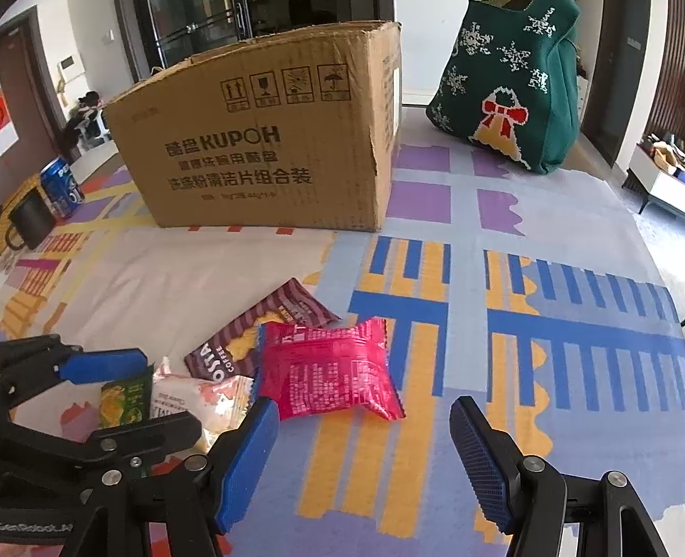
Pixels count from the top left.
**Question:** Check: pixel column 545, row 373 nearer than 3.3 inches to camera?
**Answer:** No

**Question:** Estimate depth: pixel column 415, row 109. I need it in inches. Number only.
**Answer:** 17.1

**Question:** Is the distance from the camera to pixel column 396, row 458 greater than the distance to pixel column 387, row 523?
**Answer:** Yes

